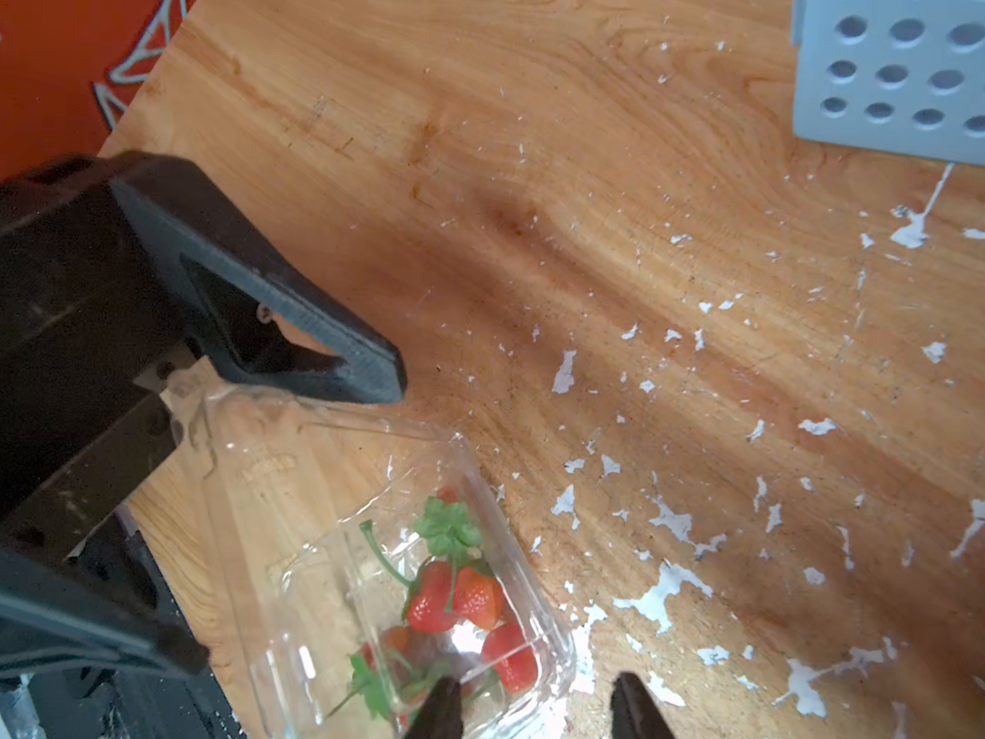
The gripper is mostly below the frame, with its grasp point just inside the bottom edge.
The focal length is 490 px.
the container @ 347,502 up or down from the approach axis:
down
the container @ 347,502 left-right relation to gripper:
left
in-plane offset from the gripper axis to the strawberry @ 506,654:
1.5 centimetres left, 8.1 centimetres down
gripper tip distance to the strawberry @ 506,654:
11.4 centimetres
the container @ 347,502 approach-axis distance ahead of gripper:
14.3 centimetres
